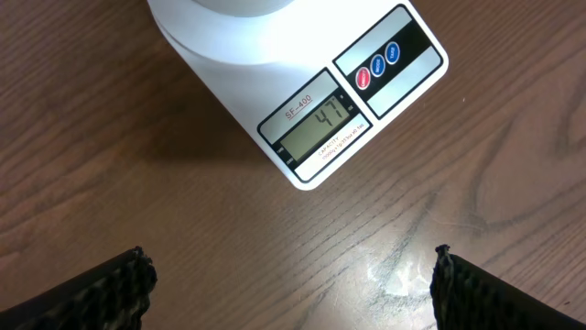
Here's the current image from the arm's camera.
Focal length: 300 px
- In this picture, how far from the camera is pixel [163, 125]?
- 0.232 m.
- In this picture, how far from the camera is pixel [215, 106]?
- 0.233 m.
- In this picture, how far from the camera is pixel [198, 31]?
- 0.191 m.
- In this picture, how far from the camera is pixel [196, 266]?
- 0.233 m.
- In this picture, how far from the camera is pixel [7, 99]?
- 0.229 m.
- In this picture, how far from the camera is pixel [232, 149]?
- 0.234 m.
